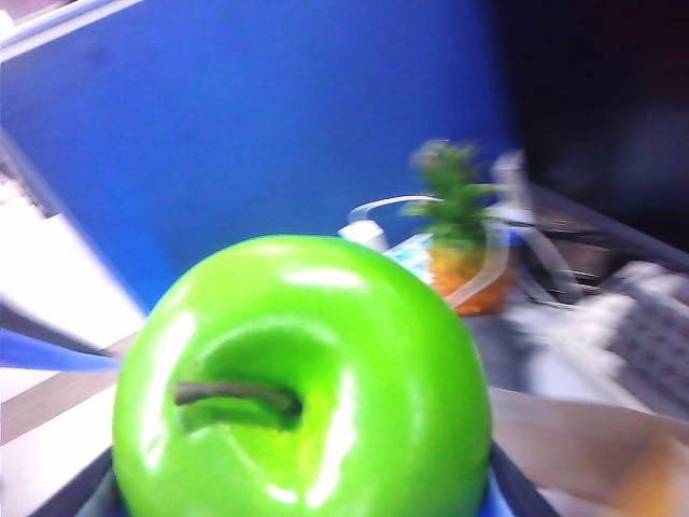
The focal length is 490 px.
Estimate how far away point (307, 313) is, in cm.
8.8
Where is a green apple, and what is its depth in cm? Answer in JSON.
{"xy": [306, 377], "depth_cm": 8.8}
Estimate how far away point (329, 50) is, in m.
0.593
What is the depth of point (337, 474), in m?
0.080
